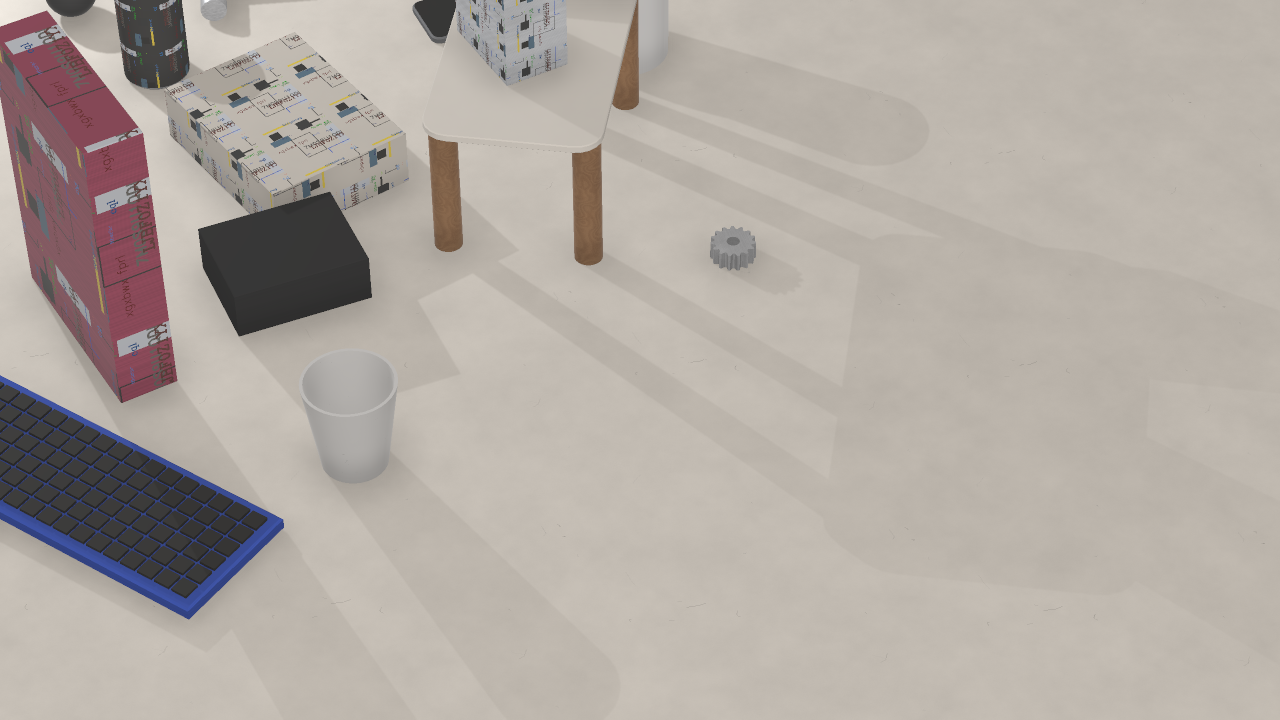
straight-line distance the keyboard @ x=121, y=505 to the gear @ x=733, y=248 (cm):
64
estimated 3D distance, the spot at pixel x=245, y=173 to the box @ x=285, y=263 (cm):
14
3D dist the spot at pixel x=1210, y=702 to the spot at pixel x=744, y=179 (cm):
77
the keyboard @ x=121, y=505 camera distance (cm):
287
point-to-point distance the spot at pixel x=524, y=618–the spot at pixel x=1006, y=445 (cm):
47
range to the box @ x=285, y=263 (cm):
304
